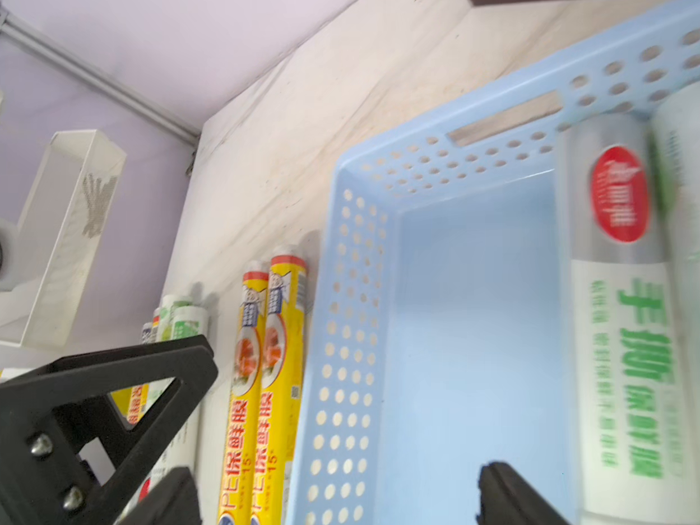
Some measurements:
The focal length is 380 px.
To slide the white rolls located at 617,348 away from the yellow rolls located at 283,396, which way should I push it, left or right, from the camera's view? right
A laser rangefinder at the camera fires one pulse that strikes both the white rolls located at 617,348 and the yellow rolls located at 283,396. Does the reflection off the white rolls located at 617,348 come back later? no
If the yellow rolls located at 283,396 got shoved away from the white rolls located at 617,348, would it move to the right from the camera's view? no
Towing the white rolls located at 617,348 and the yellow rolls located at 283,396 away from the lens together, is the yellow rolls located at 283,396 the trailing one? no
